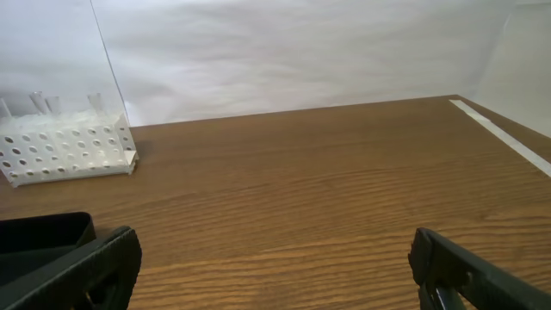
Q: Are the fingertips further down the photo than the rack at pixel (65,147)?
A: Yes.
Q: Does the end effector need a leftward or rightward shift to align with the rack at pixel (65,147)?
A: For the rack at pixel (65,147), it's left.
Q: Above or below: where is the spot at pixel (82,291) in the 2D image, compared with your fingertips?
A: In the 2D image, the spot at pixel (82,291) is below the fingertips.
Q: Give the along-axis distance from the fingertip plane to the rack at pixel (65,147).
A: Approximately 11.6 in.
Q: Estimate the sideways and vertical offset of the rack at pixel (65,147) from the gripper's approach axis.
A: You'd move 12.4 in to the left and 4.3 in down.
